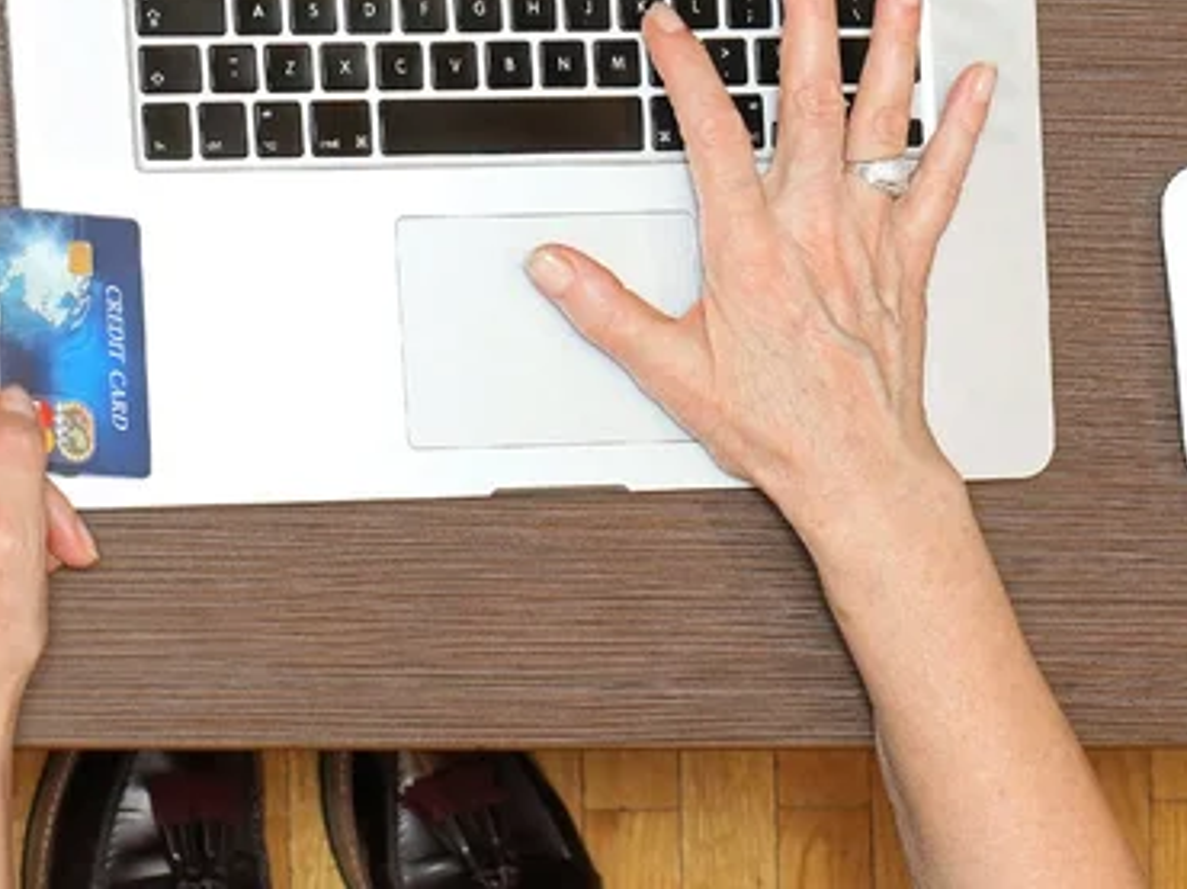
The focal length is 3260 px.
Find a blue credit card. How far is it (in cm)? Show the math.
Pixel: (75, 335)
Opposite edges: (43, 210), (107, 473)
Size in the image = √((107 − 43)² + (473 − 210)²) = 271 px
Actual size ≈ 8.9 cm
Depth = focal length × actual size / size in the image = 3260 × 8.9 / 271 = 107.1 cm
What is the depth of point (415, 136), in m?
1.083
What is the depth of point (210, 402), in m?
1.079
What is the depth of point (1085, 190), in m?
1.130
